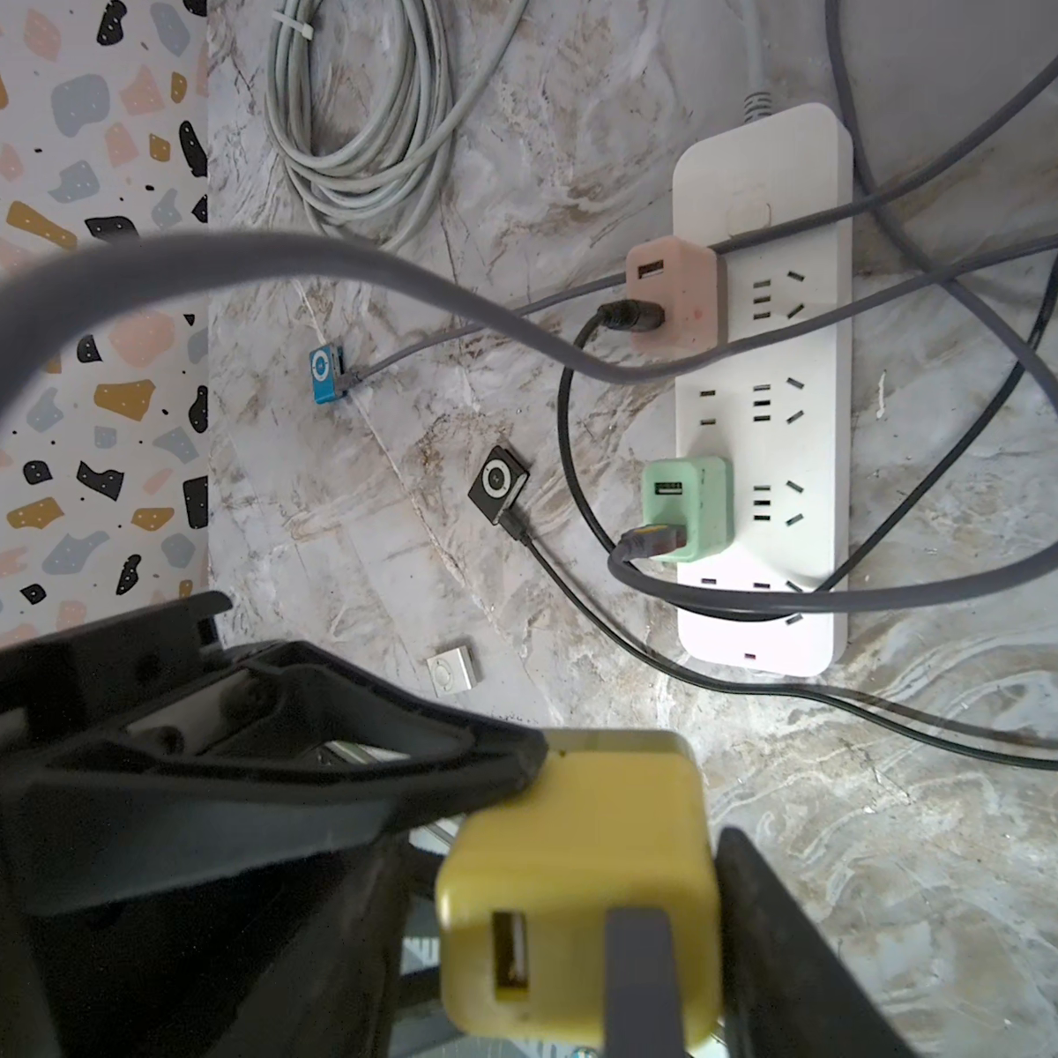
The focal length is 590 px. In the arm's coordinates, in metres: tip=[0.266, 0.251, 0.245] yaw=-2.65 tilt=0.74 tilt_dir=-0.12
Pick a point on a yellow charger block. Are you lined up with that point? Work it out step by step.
Yellow charger block: at (596, 843)
Going straight down, the gripper lands at: (840, 626)
Error right in the picture ≈ 0.008 m, after correcting for the viewing angle (in raw pixels, the point is left of the landing spot)
Error up in the picture ≈ 0.006 m, after correcting for the viewing angle (in raw pixels, the point is below the landing spot)
Picture right, in the arm's axes = (cos(yaw), sin(yaw)) = (cos(-2.65), sin(-2.65)) = (-0.882, -0.472)
Picture up, in the arm's axes = (-sin(yaw), cos(yaw)) = (0.472, -0.882)
Move = error right × picture right + error up × picture up = 0.008 × (-0.882, -0.472) + 0.006 × (0.472, -0.882) = (-0.004, -0.009) m
New position = tip + move = (0.266, 0.251) + (-0.004, -0.009) = (0.262, 0.242) m
Length of the move = √((-0.004)² + (-0.009)²) = 0.010 m
Lined up (within 0.02 m)? 0.010 < 0.02, so yes
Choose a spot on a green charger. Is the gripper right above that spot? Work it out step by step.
Green charger: at (684, 487)
Going straight down, the gripper lands at: (840, 626)
Error right in the picture ≈ -0.051 m
Error up in the picture ≈ 0.056 m
Picture right, in the arm's axes = (cos(yaw), sin(yaw)) = (cos(-2.65), sin(-2.65)) = (-0.882, -0.472)
Picture up, in the arm's axes = (-sin(yaw), cos(yaw)) = (0.472, -0.882)
Move = error right × picture right + error up × picture up = -0.051 × (-0.882, -0.472) + 0.056 × (0.472, -0.882) = (0.071, -0.025) m
New position = tip + move = (0.266, 0.251) + (0.071, -0.025) = (0.337, 0.226) m
Length of the move = √(0.071² + (-0.025)²) = 0.075 m
Lined up (within 0.02 m)? 0.075 ≥ 0.02, so no
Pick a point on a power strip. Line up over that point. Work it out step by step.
Power strip: at (766, 406)
Going straight down, the gripper lands at: (840, 626)
Error right in the picture ≈ -0.032 m
Error up in the picture ≈ 0.089 m
Picture right, in the arm's axes = (cos(yaw), sin(yaw)) = (cos(-2.65), sin(-2.65)) = (-0.882, -0.472)
Picture up, in the arm's axes = (-sin(yaw), cos(yaw)) = (0.472, -0.882)
Move = error right × picture right + error up × picture up = -0.032 × (-0.882, -0.472) + 0.089 × (0.472, -0.882) = (0.070, -0.063) m
New position = tip + move = (0.266, 0.251) + (0.070, -0.063) = (0.336, 0.188) m
Length of the move = √(0.070² + (-0.063)²) = 0.094 m
Lined up before the move (within 0.02 m)? 0.094 ≥ 0.02, so no
